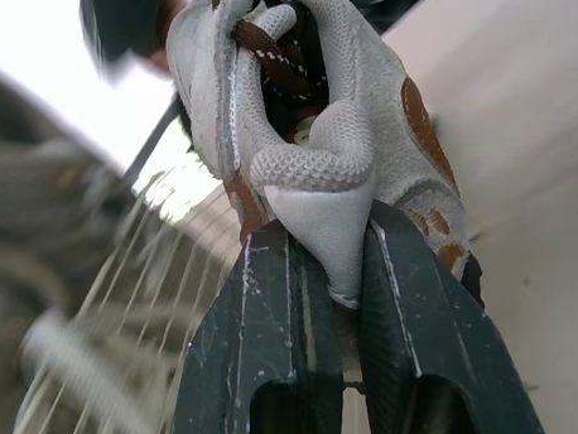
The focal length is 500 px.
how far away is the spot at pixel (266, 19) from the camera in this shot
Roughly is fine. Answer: 10 centimetres
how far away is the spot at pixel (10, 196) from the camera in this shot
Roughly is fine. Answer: 23 centimetres
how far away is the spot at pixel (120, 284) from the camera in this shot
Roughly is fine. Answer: 27 centimetres
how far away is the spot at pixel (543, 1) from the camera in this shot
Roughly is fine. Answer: 44 centimetres
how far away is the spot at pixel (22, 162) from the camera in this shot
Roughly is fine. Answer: 23 centimetres
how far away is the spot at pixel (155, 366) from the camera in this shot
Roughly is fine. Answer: 26 centimetres
